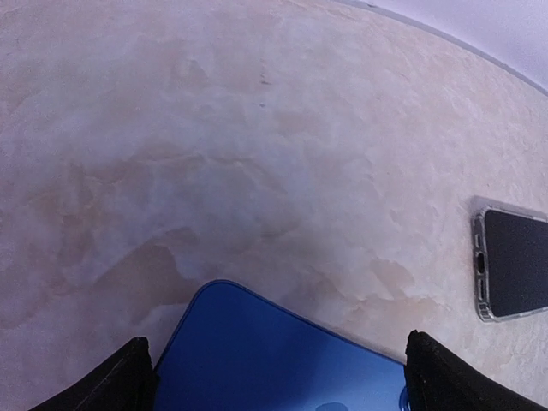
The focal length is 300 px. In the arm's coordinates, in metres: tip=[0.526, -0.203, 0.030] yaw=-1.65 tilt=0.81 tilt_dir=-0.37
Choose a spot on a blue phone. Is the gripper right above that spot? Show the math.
Blue phone: pixel (274, 360)
Where the gripper would land: (267, 349)
Error right in the picture: about 0.003 m
Error up in the picture: about -0.005 m
Picture right, in the arm's axes = (cos(yaw), sin(yaw)) = (cos(-1.65), sin(-1.65)) = (-0.079, -0.997)
Picture up, in the arm's axes = (-sin(yaw), cos(yaw)) = (0.997, -0.079)
Move = error right * picture right + error up * picture up = 0.003 * (-0.079, -0.997) + (-0.005) * (0.997, -0.079) = (-0.005, -0.003) m
Goal = tip + move = (0.526, -0.203) + (-0.005, -0.003) = (0.521, -0.206) m
Distance to move = sqrt((-0.005)^2 + (-0.003)^2) = 0.006 m
Lined up (within 0.02 m)? 0.006 < 0.02, so yes
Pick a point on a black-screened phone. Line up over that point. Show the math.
Black-screened phone: pixel (514, 266)
Where the gripper would land: (267, 349)
Error right in the picture: about 0.169 m
Error up in the picture: about 0.026 m
Picture right, in the arm's axes = (cos(yaw), sin(yaw)) = (cos(-1.65), sin(-1.65)) = (-0.079, -0.997)
Picture up, in the arm's axes = (-sin(yaw), cos(yaw)) = (0.997, -0.079)
Move = error right * picture right + error up * picture up = 0.169 * (-0.079, -0.997) + 0.026 * (0.997, -0.079) = (0.013, -0.171) m
Goal = tip + move = (0.526, -0.203) + (0.013, -0.171) = (0.539, -0.374) m
Distance to move = sqrt(0.013^2 + (-0.171)^2) = 0.171 m
Lined up to begin with (within 0.02 m)? 0.171 >= 0.02, so no
